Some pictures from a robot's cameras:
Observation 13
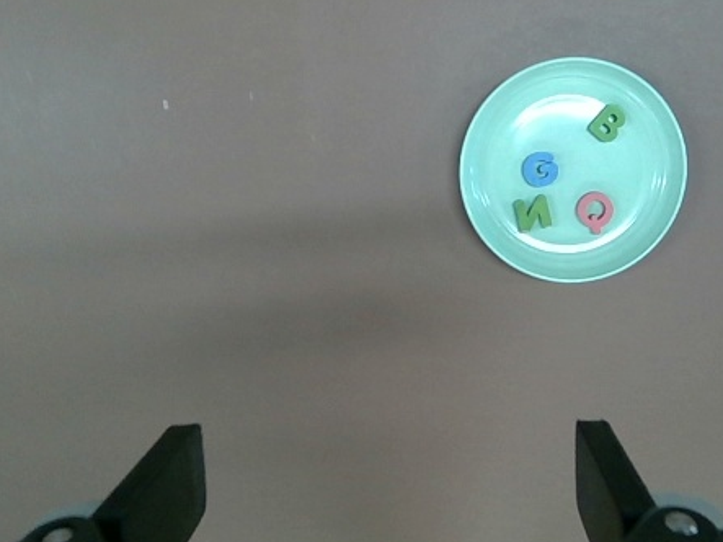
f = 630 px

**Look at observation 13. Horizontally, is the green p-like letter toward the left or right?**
right

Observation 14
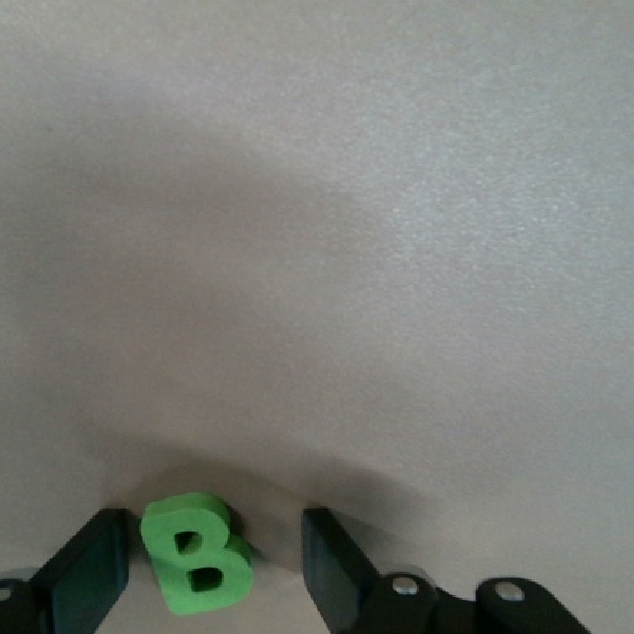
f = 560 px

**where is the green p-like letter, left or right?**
left

